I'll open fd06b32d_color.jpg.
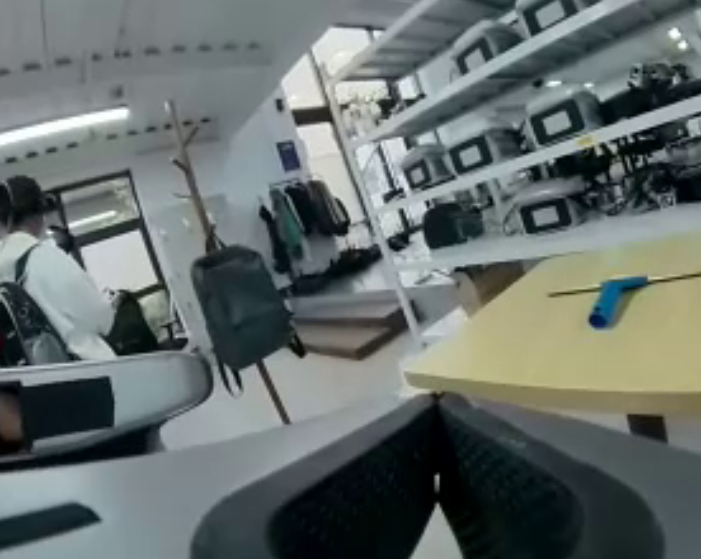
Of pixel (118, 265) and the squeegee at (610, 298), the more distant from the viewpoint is pixel (118, 265).
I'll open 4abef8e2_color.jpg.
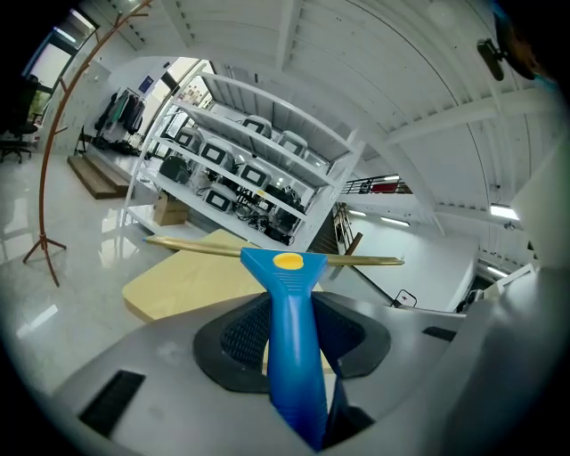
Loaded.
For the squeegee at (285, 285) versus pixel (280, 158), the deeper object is pixel (280, 158).
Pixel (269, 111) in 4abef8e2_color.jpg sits 4.0 ft from the camera.
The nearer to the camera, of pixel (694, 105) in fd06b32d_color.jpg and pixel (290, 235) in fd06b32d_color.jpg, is pixel (694, 105) in fd06b32d_color.jpg.
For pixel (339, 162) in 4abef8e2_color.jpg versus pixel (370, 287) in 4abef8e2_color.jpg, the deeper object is pixel (370, 287) in 4abef8e2_color.jpg.
